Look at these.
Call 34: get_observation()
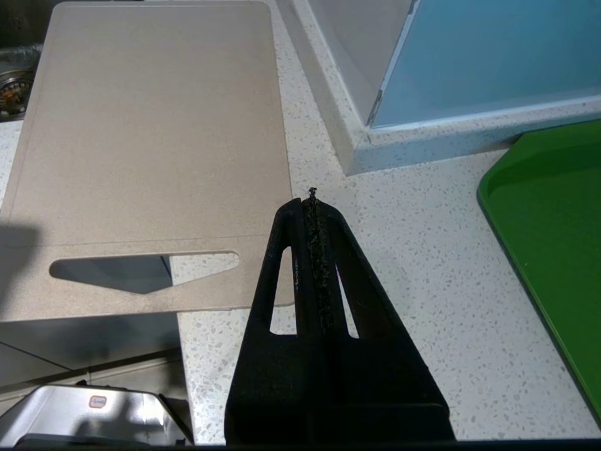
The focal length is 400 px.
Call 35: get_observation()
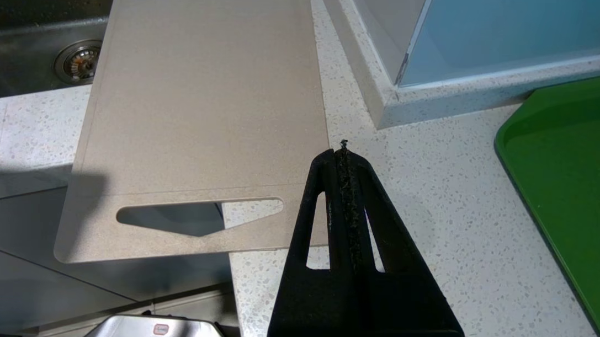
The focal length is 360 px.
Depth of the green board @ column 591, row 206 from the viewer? About 35.1 cm.
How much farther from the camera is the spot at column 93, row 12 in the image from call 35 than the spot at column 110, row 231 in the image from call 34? 41.5 cm.
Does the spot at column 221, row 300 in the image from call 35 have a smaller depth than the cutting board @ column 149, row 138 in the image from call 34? No.
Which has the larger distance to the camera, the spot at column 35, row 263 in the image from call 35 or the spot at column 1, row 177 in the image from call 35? The spot at column 35, row 263 in the image from call 35.
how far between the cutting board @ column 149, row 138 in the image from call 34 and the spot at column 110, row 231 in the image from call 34 About 10.3 cm.
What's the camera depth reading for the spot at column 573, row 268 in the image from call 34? About 38.0 cm.
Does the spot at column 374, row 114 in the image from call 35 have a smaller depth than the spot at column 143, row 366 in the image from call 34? Yes.
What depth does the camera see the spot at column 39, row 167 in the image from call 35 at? About 35.3 cm.
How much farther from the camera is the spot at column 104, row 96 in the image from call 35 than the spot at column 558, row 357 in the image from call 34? 5.4 cm.
